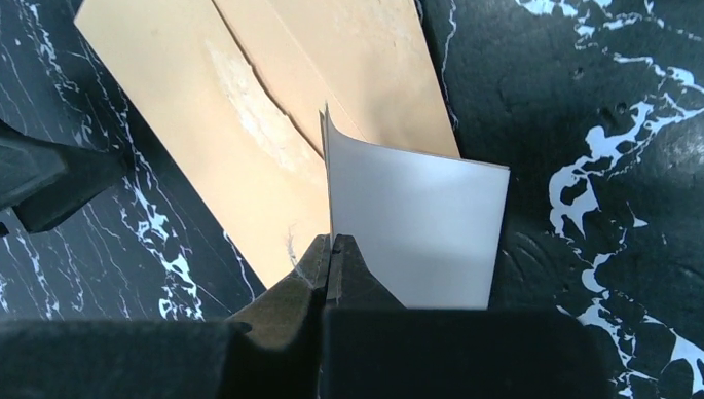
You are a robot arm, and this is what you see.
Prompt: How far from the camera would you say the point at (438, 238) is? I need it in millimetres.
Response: 173

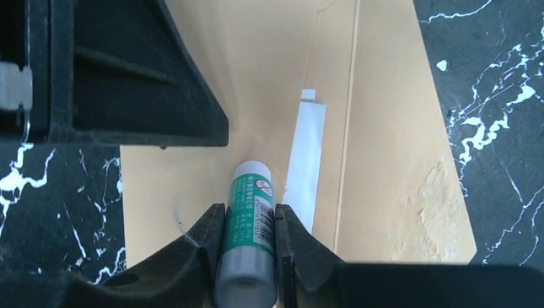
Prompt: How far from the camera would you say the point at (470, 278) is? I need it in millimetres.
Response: 33

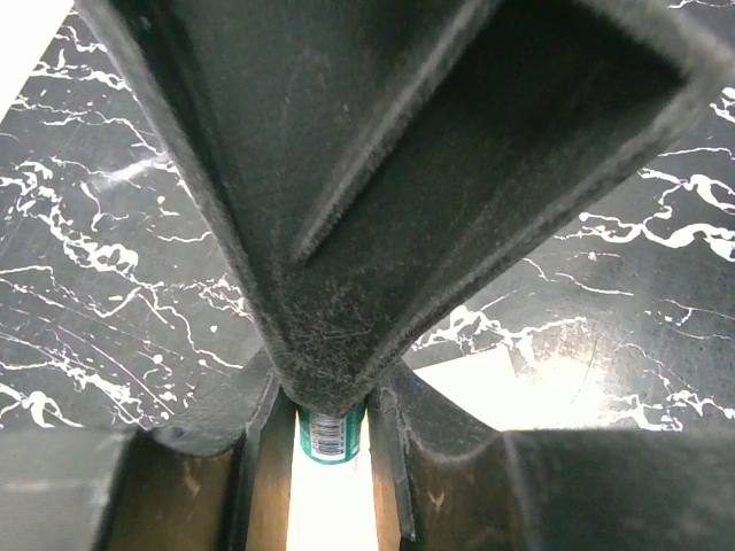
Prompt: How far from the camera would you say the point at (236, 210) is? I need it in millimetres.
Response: 67

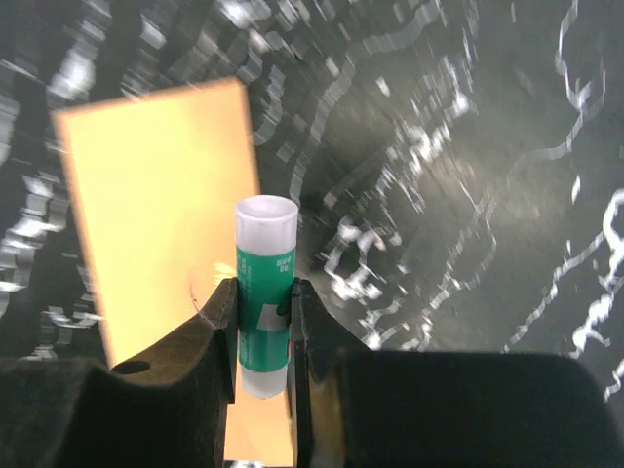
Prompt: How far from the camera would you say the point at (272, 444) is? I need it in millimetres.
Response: 251

